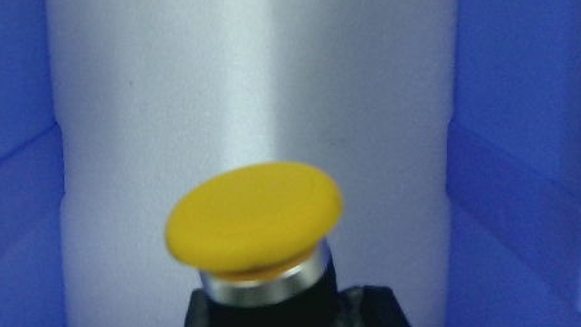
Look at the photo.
Tell me how wide the yellow-capped button at (254, 213) is. Report lengths in millimetres. Reply in plain English.

39 millimeters or so.

From where this photo was taken, how far away is the yellow-capped button at (254, 213)? Report lengths in millimetres. Reply in plain English.

Close to 133 millimeters.

